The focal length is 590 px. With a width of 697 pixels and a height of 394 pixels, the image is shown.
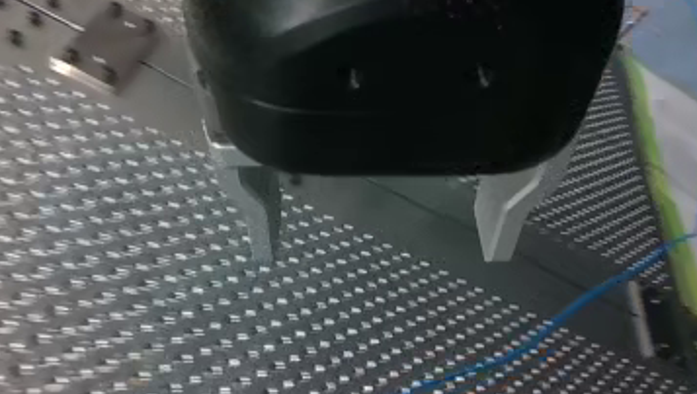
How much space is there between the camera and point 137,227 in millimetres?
408

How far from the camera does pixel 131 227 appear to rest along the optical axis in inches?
15.95

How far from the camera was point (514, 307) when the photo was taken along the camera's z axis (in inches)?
21.81

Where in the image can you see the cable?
(541,338)

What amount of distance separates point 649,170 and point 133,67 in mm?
738

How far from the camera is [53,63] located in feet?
1.502

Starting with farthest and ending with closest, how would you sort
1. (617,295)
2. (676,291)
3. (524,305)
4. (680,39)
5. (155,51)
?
1. (680,39)
2. (676,291)
3. (617,295)
4. (524,305)
5. (155,51)

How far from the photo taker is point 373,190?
0.556 m

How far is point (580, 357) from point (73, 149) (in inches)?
18.60

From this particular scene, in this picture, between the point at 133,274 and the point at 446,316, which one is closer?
the point at 133,274

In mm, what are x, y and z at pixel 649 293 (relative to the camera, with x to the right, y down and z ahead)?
(339, 109, 675)

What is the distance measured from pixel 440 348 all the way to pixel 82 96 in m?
0.342

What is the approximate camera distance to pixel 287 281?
443 millimetres

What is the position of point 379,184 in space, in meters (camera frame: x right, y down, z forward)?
(0.030, -0.012, 0.563)

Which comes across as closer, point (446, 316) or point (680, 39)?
point (446, 316)

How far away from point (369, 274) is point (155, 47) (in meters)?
0.273

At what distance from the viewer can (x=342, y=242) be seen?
0.496 metres

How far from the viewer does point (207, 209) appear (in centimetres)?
44.7
